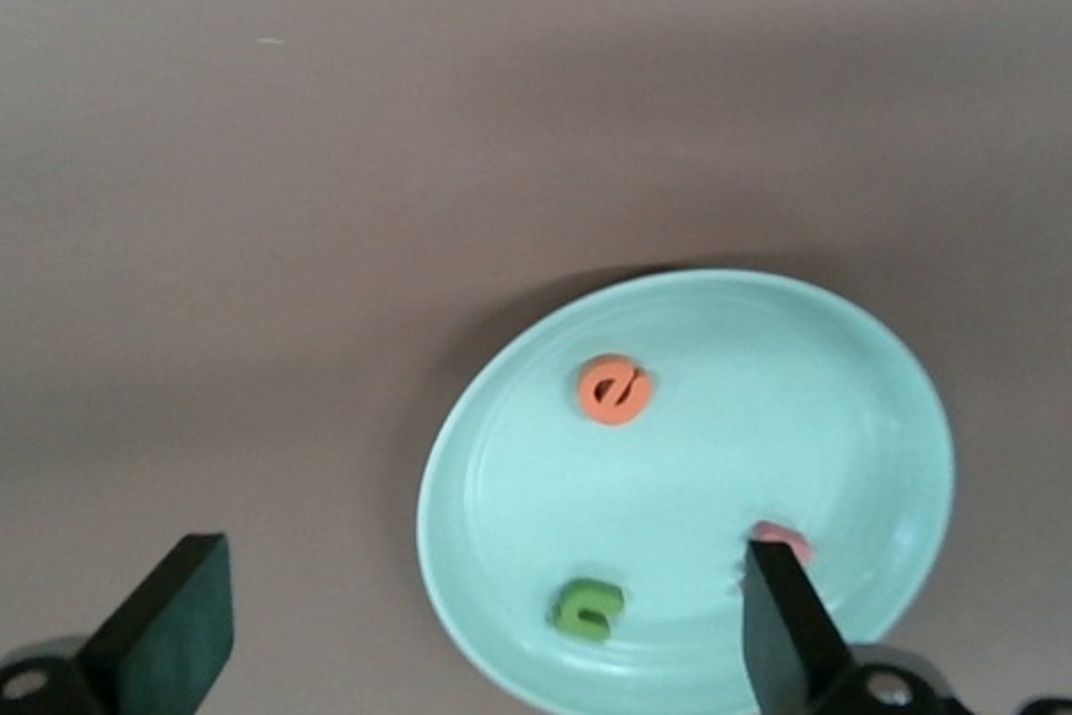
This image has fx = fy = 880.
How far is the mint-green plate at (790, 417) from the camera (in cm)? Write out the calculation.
Physical span ≈ 19.8 cm
Edge pixels: (452, 635), (912, 355)
Apparent span = √((912 - 452)² + (635 - 355)²) = 539 px
Distance = focal length · physical span / apparent span = 880 · 19.8 / 539 = 32.3 cm
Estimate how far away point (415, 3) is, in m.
0.28
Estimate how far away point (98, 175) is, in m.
0.29
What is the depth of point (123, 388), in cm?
31.6
